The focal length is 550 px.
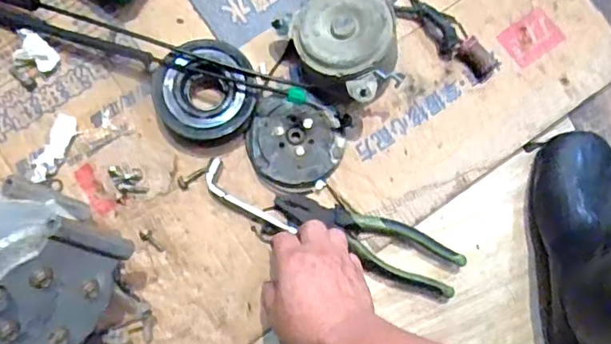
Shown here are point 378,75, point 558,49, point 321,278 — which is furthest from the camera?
point 558,49

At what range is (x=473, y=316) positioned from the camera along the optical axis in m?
0.566

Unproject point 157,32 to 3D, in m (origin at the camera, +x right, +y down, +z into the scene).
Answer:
(-0.162, -0.153, 0.598)

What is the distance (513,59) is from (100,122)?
452 millimetres

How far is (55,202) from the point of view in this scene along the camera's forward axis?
0.488 m

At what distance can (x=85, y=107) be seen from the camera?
58.5 centimetres

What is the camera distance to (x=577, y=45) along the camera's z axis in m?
0.596

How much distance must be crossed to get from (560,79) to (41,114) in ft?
1.836

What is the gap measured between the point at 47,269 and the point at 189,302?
15.9 cm

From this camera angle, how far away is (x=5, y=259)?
1.335ft

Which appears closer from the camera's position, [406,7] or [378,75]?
[378,75]

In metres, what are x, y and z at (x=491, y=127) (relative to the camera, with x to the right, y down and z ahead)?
(0.198, -0.047, 0.581)

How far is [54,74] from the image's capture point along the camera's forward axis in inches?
23.14

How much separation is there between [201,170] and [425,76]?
262 mm

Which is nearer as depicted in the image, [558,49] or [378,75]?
[378,75]

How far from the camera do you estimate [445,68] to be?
59.7 cm

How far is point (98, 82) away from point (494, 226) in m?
0.455

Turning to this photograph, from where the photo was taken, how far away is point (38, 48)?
1.887 feet

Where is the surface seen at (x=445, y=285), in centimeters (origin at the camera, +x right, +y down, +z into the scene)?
(14.4, 11.6, 56.1)

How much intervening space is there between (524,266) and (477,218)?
0.068m

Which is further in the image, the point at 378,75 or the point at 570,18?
the point at 570,18

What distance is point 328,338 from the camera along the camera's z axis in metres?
0.408

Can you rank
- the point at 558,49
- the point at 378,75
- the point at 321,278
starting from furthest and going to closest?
the point at 558,49 → the point at 378,75 → the point at 321,278
